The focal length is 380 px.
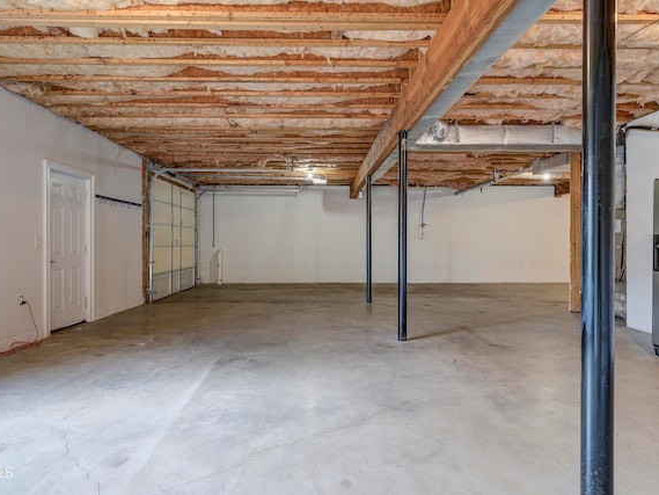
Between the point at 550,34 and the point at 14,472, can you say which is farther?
the point at 550,34

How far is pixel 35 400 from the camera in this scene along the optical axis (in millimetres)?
2530

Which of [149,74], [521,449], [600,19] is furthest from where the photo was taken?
[149,74]

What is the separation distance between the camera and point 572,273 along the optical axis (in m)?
6.02

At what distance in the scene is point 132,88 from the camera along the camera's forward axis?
3738 mm

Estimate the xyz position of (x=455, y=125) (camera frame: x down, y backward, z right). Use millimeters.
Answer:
(-1572, -4886, 1630)

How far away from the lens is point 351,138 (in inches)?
220

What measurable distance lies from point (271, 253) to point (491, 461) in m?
8.39

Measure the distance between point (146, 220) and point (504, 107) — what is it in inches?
230

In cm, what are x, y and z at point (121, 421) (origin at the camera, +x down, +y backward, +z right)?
(105, -224, -126)

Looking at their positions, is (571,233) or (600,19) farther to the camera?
(571,233)

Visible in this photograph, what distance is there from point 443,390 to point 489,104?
317cm

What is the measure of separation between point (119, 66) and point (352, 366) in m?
3.32

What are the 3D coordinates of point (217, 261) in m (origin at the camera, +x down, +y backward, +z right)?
(0.36, -9.79, -2.95)

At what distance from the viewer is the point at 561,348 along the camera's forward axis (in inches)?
154

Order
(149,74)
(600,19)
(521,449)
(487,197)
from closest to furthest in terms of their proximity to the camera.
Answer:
1. (600,19)
2. (521,449)
3. (149,74)
4. (487,197)

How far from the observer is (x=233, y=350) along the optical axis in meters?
3.75

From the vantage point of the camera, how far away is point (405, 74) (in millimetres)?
3535

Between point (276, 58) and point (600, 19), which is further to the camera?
point (276, 58)

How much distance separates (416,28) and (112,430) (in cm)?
322

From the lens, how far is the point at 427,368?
3252 millimetres

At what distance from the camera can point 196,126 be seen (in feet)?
15.9

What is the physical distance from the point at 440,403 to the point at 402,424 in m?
0.44
